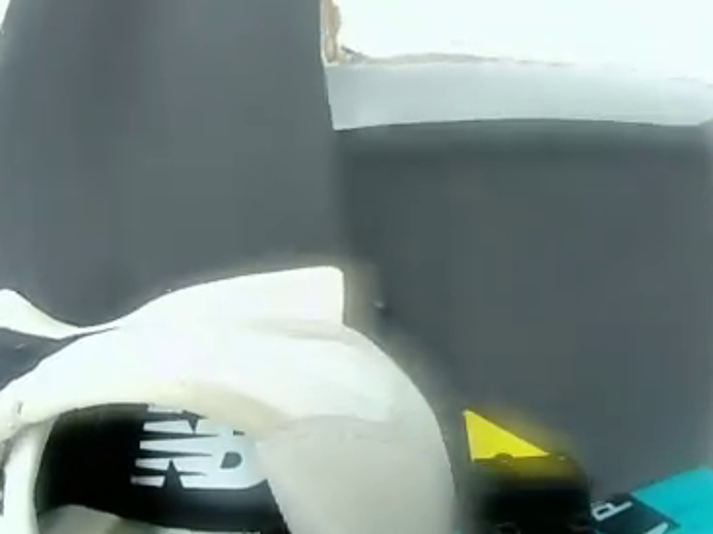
Could you check which is nearer to the camera, point (428,100) or point (109,68)? Answer: point (428,100)
Is point (100,183) at a shallower depth than point (612,72)? Answer: no
From this vantage point, how far off is point (389,303)? (Unit: millimeters) Answer: 258mm
So how far away from us is point (418,65) in this picture? (Unit: millimeters) Answer: 155mm
